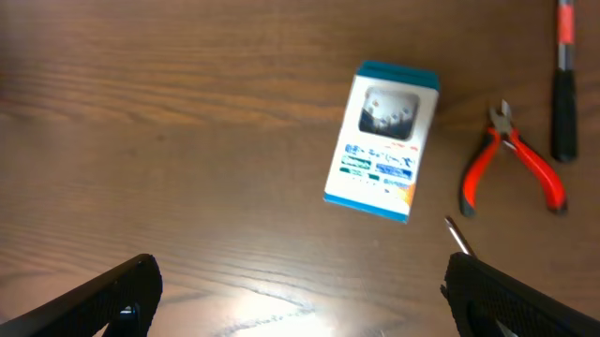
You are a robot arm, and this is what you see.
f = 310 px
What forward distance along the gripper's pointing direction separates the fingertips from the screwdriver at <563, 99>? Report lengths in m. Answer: 0.193 metres.
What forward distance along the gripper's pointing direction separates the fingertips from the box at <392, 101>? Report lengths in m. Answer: 0.209 metres.
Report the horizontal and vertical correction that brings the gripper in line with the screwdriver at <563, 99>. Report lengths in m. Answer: Right by 0.230 metres, up by 0.016 metres.
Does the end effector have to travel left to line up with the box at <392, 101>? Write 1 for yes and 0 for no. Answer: 0
